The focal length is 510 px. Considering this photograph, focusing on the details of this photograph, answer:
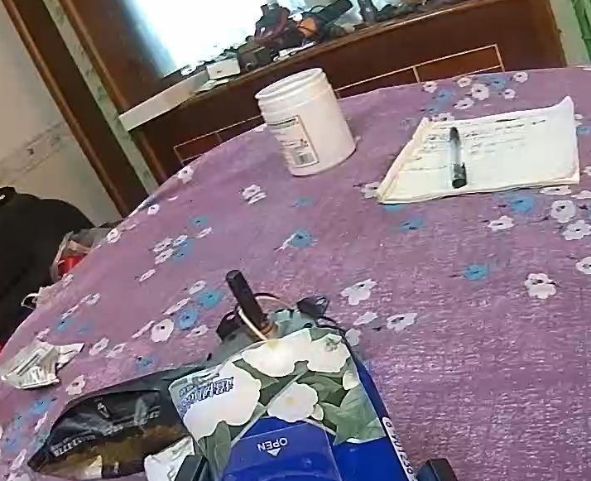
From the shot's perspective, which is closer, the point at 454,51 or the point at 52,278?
the point at 454,51

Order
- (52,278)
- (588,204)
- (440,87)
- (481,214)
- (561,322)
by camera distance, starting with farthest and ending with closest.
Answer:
(52,278), (440,87), (481,214), (588,204), (561,322)

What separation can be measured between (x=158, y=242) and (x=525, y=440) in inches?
19.83

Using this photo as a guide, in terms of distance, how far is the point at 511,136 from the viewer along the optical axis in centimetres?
45.2

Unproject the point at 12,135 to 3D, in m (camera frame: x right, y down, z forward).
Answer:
(-1.033, -0.429, 1.647)

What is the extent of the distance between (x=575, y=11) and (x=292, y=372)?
4.365ft

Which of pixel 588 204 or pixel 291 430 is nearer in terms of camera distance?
pixel 291 430

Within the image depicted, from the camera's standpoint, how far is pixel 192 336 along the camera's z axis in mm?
370

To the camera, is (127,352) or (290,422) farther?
(127,352)

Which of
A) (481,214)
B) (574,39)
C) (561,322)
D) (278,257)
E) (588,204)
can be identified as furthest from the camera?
(574,39)

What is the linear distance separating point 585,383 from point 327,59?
1.148 m

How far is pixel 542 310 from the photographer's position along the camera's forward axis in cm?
24.0

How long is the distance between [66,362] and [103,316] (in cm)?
6.7

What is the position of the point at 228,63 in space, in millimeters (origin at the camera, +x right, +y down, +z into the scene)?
(-186, -498, 1351)

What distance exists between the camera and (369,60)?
46.52 inches

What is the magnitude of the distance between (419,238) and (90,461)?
265mm

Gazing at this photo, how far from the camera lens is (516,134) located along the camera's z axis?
450mm

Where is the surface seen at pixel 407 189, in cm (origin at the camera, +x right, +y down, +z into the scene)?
(9.6, -4.6, 43.3)

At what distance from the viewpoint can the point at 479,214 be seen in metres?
0.352

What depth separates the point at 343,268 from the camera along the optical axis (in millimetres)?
360

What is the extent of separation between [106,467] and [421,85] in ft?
1.897

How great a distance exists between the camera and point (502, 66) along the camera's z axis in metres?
1.081

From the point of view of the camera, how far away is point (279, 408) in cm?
11.2
